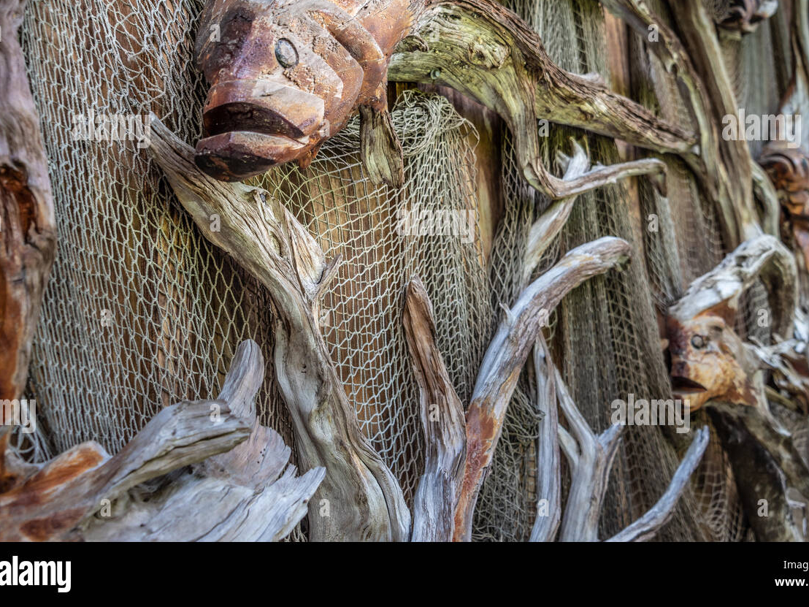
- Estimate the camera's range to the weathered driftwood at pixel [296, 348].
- about 1.5 metres
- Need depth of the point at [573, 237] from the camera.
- about 2.1 metres
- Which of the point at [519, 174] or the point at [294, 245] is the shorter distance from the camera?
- the point at [294, 245]
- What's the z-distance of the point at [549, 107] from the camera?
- about 2.0 metres
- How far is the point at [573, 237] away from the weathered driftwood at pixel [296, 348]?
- about 0.7 metres
